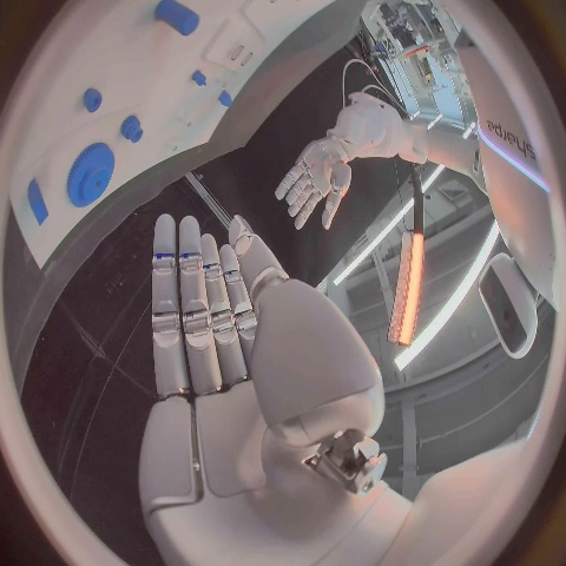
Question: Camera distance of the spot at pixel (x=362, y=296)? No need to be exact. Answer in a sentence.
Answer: It's roughly 3.0 m from the lens.

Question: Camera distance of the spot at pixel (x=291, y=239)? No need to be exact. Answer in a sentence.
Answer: It's roughly 1.3 m from the lens.

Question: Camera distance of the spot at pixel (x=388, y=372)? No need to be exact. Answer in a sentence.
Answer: It's roughly 2.0 m from the lens.

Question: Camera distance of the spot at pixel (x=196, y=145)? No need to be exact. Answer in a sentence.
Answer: It's roughly 0.3 m from the lens.

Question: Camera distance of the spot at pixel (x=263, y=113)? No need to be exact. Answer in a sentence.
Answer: It's roughly 0.5 m from the lens.

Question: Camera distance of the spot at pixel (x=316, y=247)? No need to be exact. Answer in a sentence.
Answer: It's roughly 1.3 m from the lens.

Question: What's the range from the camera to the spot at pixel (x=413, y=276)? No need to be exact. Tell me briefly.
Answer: 0.5 m from the camera.

